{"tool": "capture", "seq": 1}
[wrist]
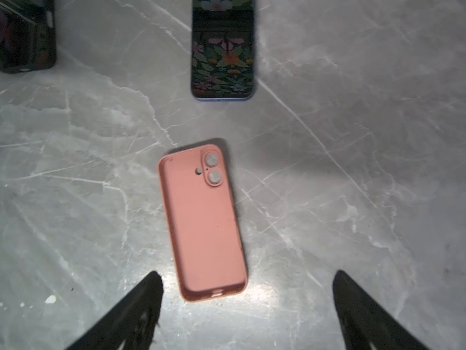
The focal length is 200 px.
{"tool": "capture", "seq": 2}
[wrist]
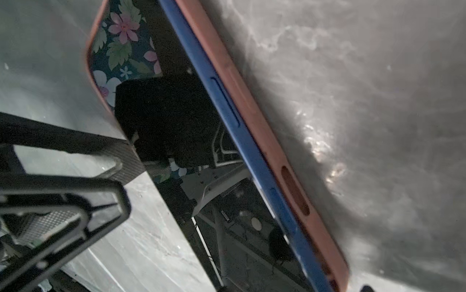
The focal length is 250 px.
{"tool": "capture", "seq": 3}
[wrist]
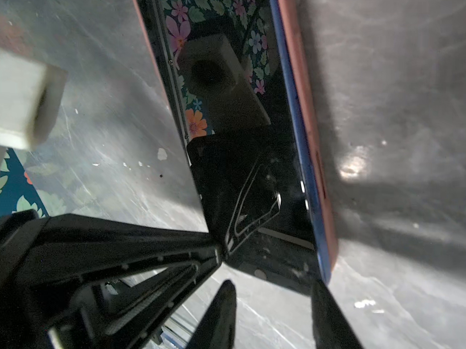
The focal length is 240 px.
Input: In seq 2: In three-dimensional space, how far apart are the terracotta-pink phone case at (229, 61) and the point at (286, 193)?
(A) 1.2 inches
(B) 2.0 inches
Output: (B) 2.0 inches
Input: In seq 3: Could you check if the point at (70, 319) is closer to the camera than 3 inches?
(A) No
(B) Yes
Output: (A) No
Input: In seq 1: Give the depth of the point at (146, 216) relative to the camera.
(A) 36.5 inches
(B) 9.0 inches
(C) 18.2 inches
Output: (B) 9.0 inches
